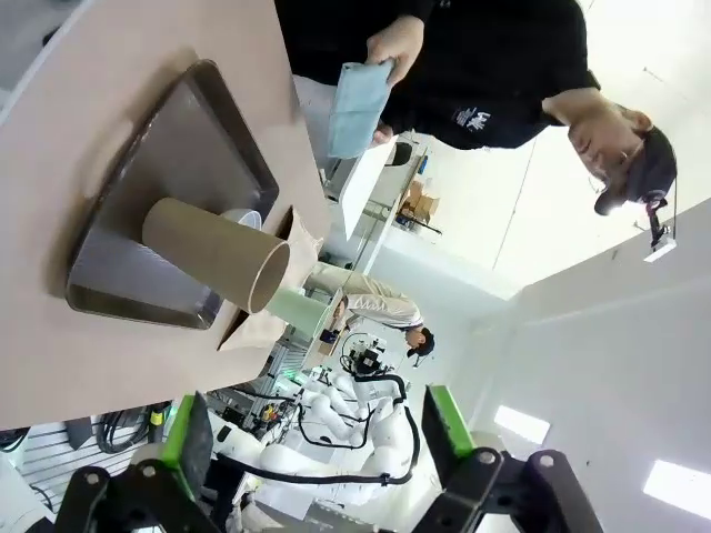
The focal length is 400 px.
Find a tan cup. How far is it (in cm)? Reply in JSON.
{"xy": [240, 261], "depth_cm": 38.4}
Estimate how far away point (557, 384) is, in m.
2.668
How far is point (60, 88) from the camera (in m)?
0.232
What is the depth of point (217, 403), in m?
2.608
